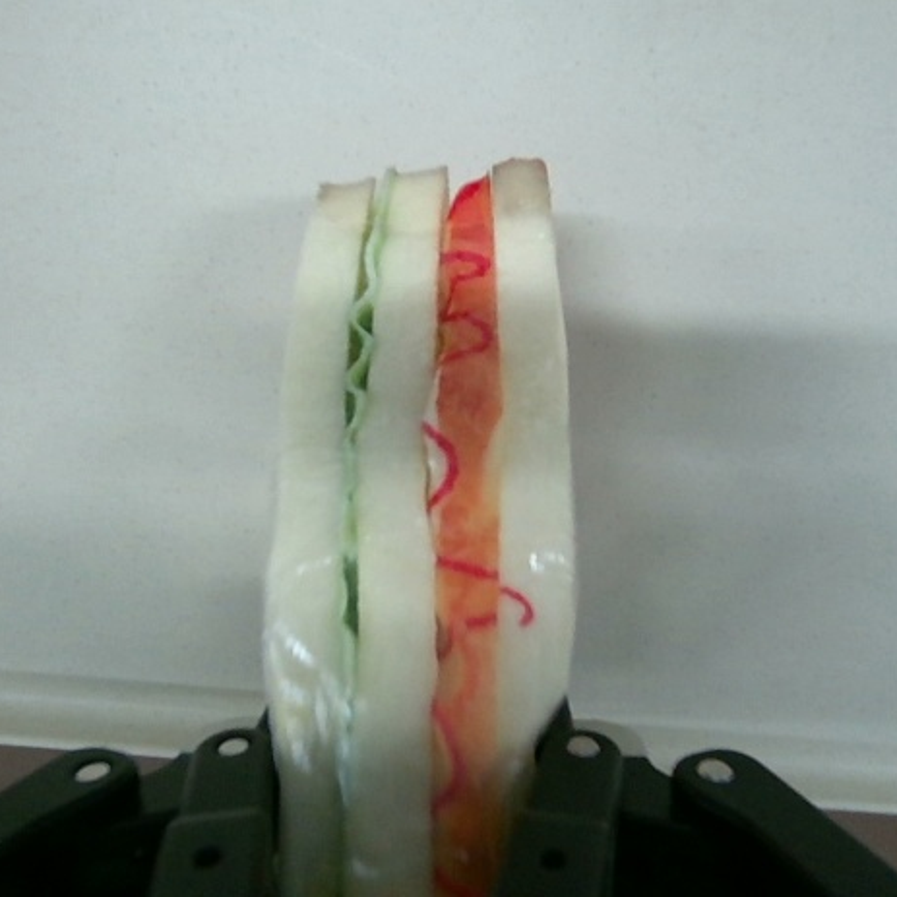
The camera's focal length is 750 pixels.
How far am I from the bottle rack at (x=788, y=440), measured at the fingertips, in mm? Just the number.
Not in view.
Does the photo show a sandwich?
Yes.
